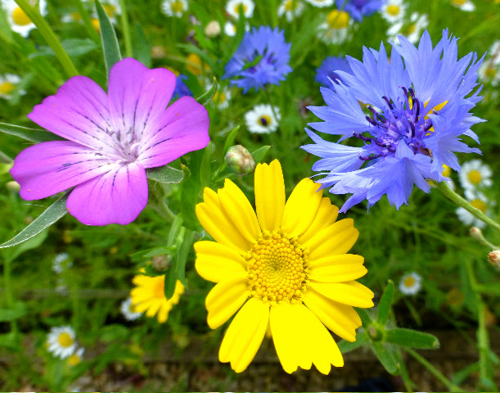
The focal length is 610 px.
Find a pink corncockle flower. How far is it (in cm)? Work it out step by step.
Pixel: (109, 142)
Opposite edges: (20, 194), (191, 97)
Apparent size = sqrt((191 - 20)^2 + (194 - 97)^2) = 197 px
Physical size: about 4.3 cm
Distance from the camera = focal length * physical size / apparent size = 610 * 4.3 / 197 = 13.3 cm
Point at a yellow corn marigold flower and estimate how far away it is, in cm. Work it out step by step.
Pixel: (280, 271)
Opposite edges: (255, 169), (322, 372)
Apparent size = sqrt((322 - 255)^2 + (372 - 169)^2) = 214 px
Physical size: about 4.5 cm
Distance from the camera = focal length * physical size / apparent size = 610 * 4.5 / 214 = 12.8 cm
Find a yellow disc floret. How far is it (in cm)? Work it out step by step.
Pixel: (277, 268)
Opposite edges: (270, 232), (283, 300)
Apparent size = sqrt((283 - 270)^2 + (300 - 232)^2) = 69 px
Physical size: about 1.5 cm
Distance from the camera = focal length * physical size / apparent size = 610 * 1.5 / 69 = 13.3 cm
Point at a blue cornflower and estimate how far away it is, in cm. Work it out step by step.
Pixel: (397, 120)
Opposite edges: (323, 187), (474, 53)
Apparent size = sqrt((474 - 323)^2 + (187 - 53)^2) = 202 px
Physical size: about 4.1 cm
Distance from the camera = focal length * physical size / apparent size = 610 * 4.1 / 202 = 12.4 cm
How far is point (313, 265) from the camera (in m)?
0.133
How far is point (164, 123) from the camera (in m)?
0.130
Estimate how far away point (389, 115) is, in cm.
12.6
